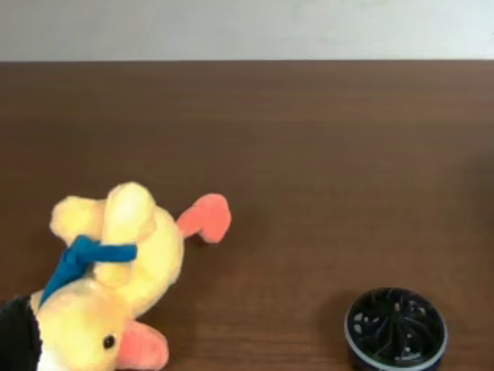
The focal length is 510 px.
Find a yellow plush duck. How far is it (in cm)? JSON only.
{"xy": [112, 283], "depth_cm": 26.9}
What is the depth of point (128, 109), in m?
0.54
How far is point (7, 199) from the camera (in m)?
0.42
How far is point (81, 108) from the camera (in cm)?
55.3
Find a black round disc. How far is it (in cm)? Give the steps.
Location: (396, 330)
Edge pixels: (346, 339), (447, 339)
Apparent size = 447 − 346 = 101 px
True size ≈ 5.1 cm
Depth = focal length × true size ÷ apparent size = 510 × 5.1 ÷ 101 = 25.8 cm
